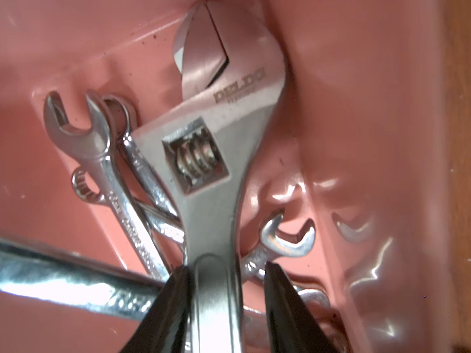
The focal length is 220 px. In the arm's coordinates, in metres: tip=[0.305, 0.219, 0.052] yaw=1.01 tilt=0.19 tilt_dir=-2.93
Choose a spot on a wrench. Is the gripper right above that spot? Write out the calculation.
Wrench: at (88, 146)
Where the gripper would land: (233, 279)
Gap right in the image ≈ -0.078 m
Gap up in the image ≈ 0.044 m
Image right, in the arm's axes = (cos(yaw), sin(yaw)) = (cos(1.01), sin(1.01)) = (0.532, 0.847)
Image up, in the arm's axes = (-sin(yaw), cos(yaw)) = (-0.847, 0.532)
Move = gap right * image right + gap up * image up = -0.078 * (0.532, 0.847) + 0.044 * (-0.847, 0.532) = (-0.079, -0.043) m
Goal = tip + move = (0.305, 0.219) + (-0.079, -0.043) = (0.226, 0.176) m
Distance to move = sqrt((-0.079)^2 + (-0.043)^2) = 0.090 m
Lined up (within 0.02 m)? 0.090 >= 0.02, so no
